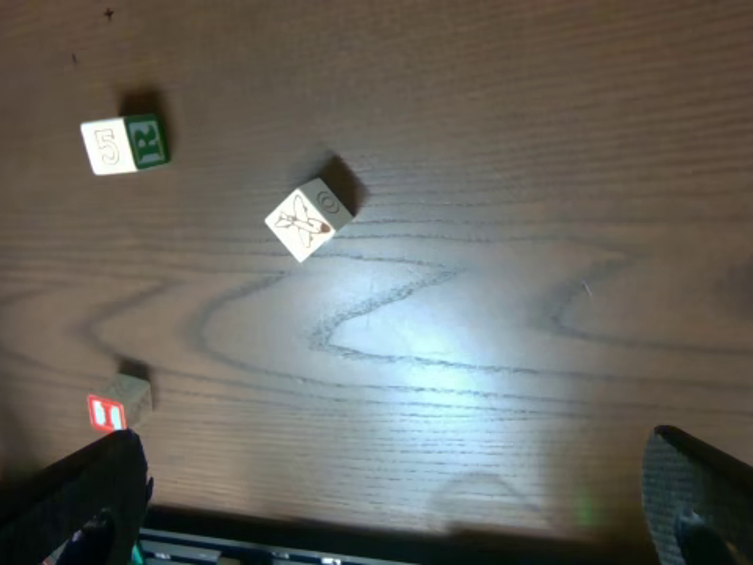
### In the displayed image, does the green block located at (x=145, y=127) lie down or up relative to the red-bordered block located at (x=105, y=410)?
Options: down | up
up

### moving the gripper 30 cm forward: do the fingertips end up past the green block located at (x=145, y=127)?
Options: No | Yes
Yes

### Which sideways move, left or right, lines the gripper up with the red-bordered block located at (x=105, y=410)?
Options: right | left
left

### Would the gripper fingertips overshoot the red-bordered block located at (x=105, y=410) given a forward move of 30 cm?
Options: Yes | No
Yes

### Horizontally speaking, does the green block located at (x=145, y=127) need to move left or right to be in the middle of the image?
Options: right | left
right

